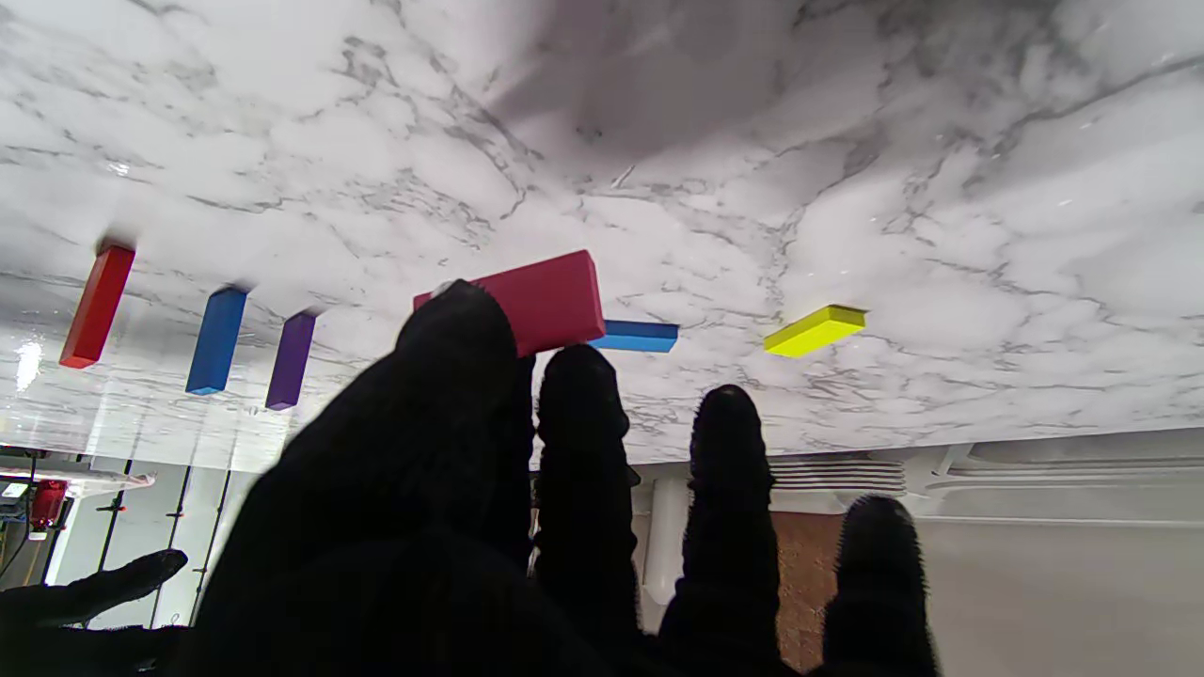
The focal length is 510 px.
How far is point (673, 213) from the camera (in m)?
0.16
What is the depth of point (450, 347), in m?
0.09
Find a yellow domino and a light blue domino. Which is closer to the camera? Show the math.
Yellow domino: pixel (838, 321), depth ≈ 21.6 cm
Light blue domino: pixel (645, 337), depth ≈ 24.0 cm
Comparison: 21.6 < 24.0
Closer to the camera: yellow domino
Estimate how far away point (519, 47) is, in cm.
10.5
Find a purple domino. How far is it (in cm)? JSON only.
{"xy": [298, 327], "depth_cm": 23.9}
